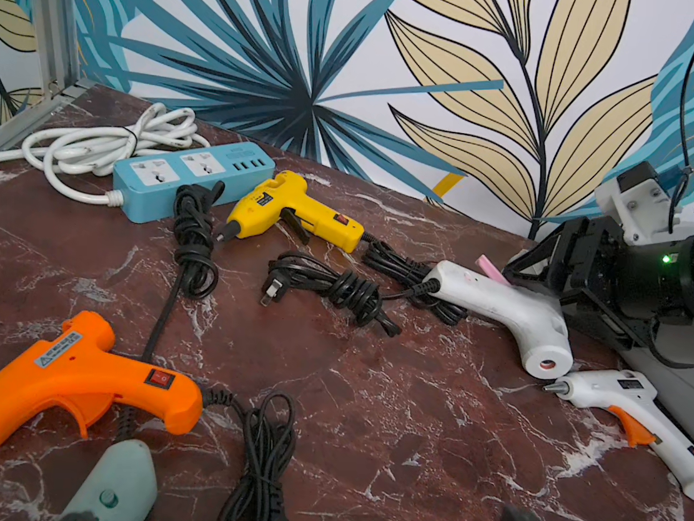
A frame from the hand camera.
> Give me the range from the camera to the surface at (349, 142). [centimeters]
approximately 57.0 centimeters
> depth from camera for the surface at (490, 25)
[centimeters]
approximately 49.6 centimeters
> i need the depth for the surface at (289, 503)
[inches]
approximately 9.7 inches
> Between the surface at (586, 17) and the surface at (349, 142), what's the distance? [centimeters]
approximately 27.4 centimeters
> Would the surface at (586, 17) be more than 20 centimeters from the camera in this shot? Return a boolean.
true
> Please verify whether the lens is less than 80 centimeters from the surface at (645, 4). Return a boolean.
true
